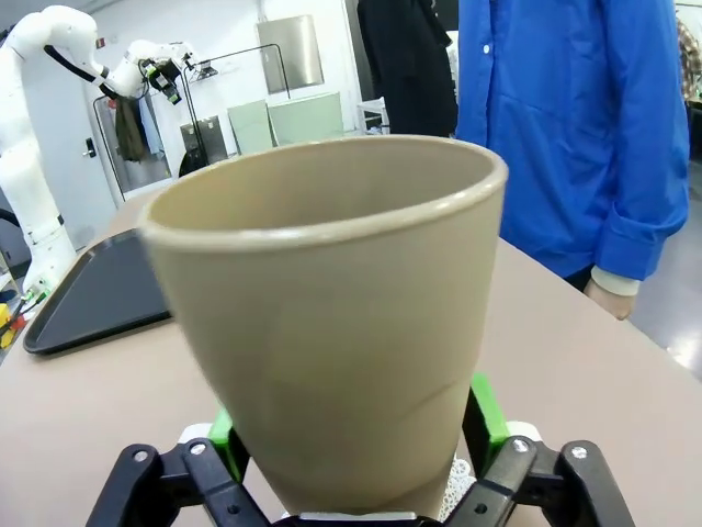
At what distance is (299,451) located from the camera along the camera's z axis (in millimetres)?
82

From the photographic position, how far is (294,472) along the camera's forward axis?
90 mm

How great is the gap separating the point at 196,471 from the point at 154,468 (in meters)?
0.013

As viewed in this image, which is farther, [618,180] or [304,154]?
[618,180]

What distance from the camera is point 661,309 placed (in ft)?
4.777

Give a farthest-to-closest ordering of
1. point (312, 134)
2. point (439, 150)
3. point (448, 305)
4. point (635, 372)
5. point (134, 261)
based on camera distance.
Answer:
1. point (134, 261)
2. point (312, 134)
3. point (635, 372)
4. point (439, 150)
5. point (448, 305)

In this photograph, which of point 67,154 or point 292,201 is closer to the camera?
point 292,201

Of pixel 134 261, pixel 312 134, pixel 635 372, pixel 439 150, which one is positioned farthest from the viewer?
pixel 134 261

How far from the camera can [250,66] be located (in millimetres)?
3581

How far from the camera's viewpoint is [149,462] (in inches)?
3.31

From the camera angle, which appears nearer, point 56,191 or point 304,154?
point 304,154

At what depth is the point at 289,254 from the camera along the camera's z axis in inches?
2.12

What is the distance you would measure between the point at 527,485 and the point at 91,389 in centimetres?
33.6

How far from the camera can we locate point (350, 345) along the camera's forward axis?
0.207 ft

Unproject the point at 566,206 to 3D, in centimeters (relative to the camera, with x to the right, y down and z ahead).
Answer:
(28.4, -9.2, 47.3)

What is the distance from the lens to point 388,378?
2.71 inches

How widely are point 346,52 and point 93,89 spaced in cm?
268.5

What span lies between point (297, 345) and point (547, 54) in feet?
1.703

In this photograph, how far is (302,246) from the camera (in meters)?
0.053

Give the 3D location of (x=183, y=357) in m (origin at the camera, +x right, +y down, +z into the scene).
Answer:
(-0.140, 0.067, 0.303)

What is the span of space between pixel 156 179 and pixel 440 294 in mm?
4400

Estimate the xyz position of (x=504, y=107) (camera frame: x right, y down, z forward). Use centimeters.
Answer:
(20.7, -23.3, 48.8)

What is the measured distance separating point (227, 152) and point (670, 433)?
424.2 centimetres
